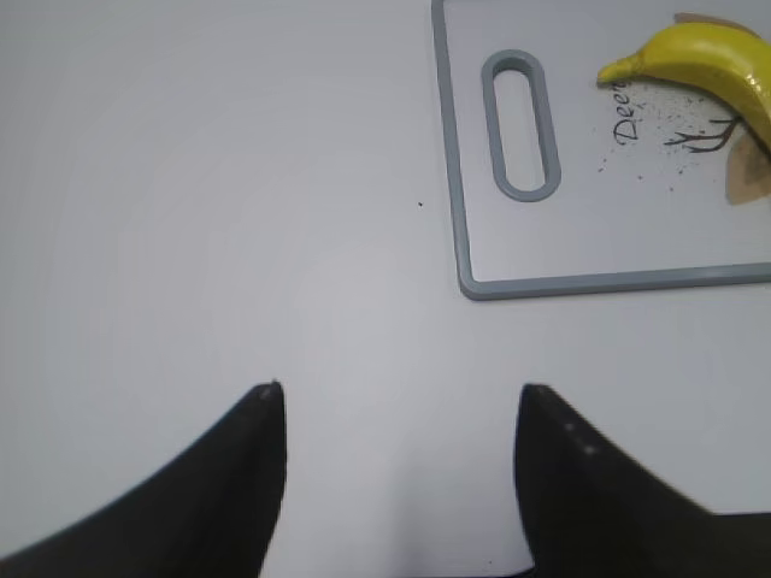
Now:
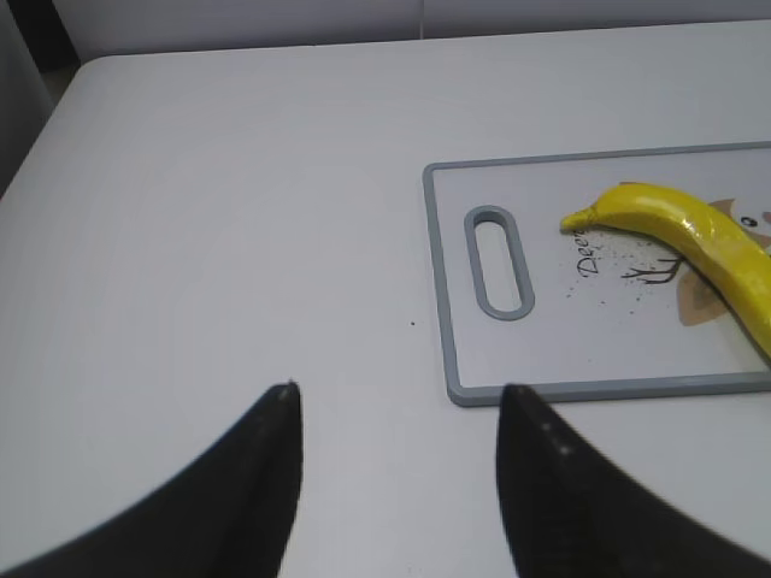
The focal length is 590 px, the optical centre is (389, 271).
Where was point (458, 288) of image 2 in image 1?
[473, 161]
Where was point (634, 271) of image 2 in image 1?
[679, 136]
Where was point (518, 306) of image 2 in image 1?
[541, 184]
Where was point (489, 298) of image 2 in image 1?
[508, 173]
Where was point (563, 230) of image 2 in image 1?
[600, 83]
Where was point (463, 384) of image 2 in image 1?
[476, 278]
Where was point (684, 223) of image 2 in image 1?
[750, 78]
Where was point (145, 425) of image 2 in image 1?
[138, 323]
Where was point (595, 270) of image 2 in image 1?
[634, 135]
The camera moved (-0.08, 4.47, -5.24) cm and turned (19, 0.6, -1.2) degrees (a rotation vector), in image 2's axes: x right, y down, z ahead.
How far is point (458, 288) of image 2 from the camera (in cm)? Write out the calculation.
In image 1: (473, 161)
Lens distortion: small
Corrected for the turn = (473, 161) rotated by (-19, -0.6, 1.2) degrees = (466, 360)
Shift in y = 360 − 288 = 72 px
Pixels from centre = 360 − 271 = 89 px
Depth = (focal length × move down − pixels from centre × move ahead) ÷ shift = (590 × 4.47 − 89 × (-5.24)) ÷ 72 = (2637.3 − (-466.36)) ÷ 72 = 3103.66 ÷ 72 = 43.1 cm
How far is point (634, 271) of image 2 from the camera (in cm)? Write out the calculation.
In image 1: (679, 136)
Lens distortion: small
Corrected for the turn = (679, 136) rotated by (-19, -0.6, 1.2) degrees = (667, 340)
Shift in y = 340 − 271 = 69 px
Pixels from centre = 340 − 271 = 69 px
Depth = (focal length × move down − pixels from centre × move ahead) ÷ shift = (590 × 4.47 − 69 × (-5.24)) ÷ 69 = (2637.3 − (-361.56)) ÷ 69 = 2998.86 ÷ 69 = 43.5 cm
